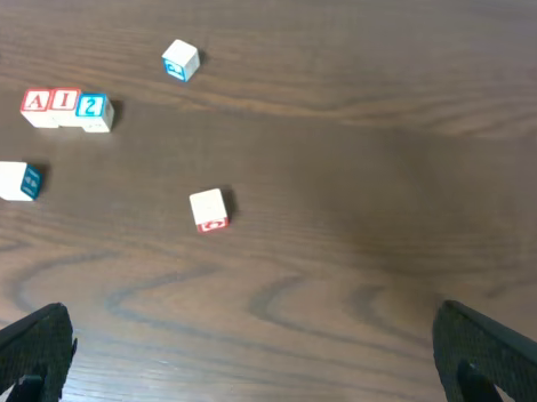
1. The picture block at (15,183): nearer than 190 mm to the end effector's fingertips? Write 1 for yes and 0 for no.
0
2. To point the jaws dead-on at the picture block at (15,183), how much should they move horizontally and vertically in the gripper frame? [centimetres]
The gripper should go 23.0 cm left and 6.9 cm down.
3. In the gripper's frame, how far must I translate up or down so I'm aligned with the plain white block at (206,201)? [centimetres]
Move 8.3 cm down.
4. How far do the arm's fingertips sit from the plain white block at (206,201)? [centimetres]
I'd put it at 26.6 cm.
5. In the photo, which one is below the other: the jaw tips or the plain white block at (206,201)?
The jaw tips appear below the plain white block at (206,201) in the photo.
